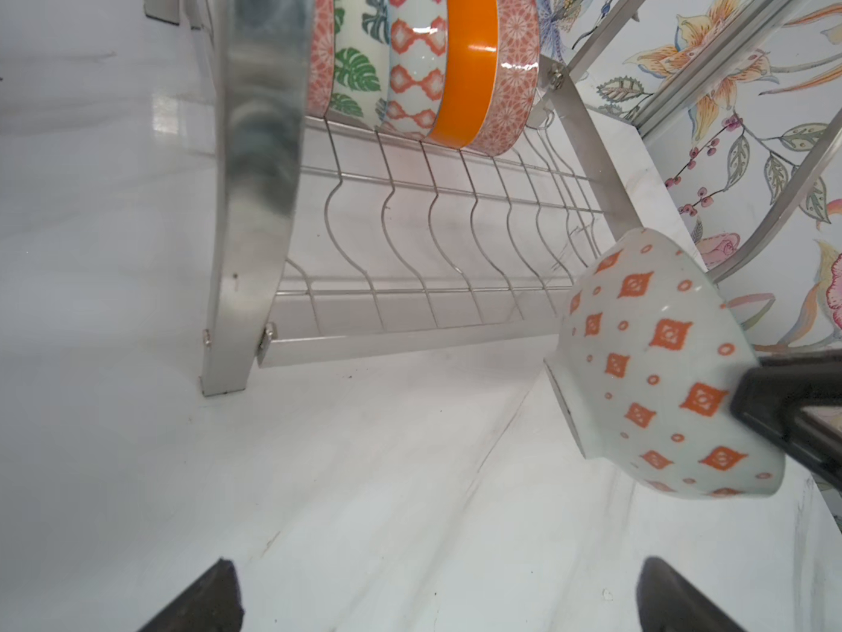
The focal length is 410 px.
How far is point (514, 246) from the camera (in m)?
0.38
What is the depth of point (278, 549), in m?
0.20
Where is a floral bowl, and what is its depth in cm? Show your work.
Location: (653, 355)
Edges: (568, 422), (747, 342)
Span in the image = √((747 - 568)² + (422 - 342)²) = 196 px
Physical span ≈ 7.4 cm
Distance from the camera = focal length · physical span / span in the image = 410 · 7.4 / 196 = 15.5 cm
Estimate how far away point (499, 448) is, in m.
0.30
